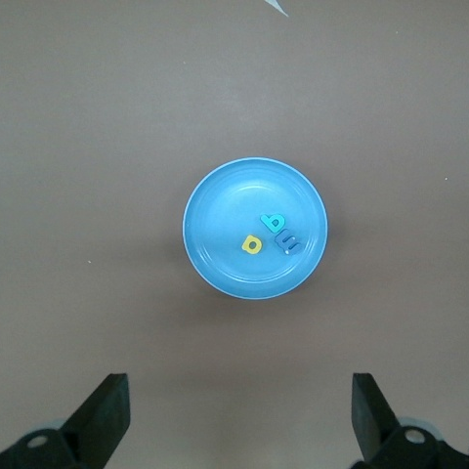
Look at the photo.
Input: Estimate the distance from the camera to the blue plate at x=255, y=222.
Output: 53.8 centimetres
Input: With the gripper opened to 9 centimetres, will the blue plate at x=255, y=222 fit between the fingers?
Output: No
